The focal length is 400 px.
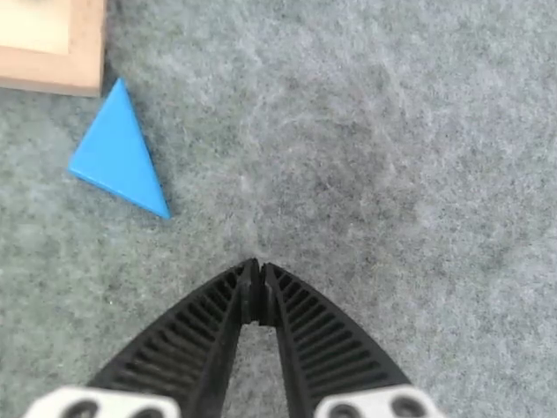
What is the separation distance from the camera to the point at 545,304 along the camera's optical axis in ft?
0.645

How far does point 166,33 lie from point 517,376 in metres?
0.212

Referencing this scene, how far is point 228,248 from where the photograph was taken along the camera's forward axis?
5.82 inches

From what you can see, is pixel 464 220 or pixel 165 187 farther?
pixel 464 220

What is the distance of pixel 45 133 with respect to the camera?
132 mm

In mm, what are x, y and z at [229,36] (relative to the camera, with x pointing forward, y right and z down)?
(158, -19, -68)

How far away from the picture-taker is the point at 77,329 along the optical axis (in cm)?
12.8

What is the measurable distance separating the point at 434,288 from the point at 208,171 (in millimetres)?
111

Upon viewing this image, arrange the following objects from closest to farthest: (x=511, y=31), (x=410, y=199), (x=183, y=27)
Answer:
1. (x=183, y=27)
2. (x=410, y=199)
3. (x=511, y=31)

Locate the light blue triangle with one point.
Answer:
(119,156)

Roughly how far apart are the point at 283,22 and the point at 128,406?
150 mm

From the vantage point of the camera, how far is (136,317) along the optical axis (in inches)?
5.29

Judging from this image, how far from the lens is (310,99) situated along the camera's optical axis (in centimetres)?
16.7

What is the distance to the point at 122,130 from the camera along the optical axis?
0.131 metres

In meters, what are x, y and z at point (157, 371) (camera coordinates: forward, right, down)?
(0.086, -0.026, 0.035)

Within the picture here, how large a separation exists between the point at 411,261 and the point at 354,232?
0.030 metres

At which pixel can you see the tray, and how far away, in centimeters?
[50, 50], 12.9 centimeters

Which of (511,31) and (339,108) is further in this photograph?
(511,31)

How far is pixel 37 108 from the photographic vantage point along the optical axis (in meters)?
0.132
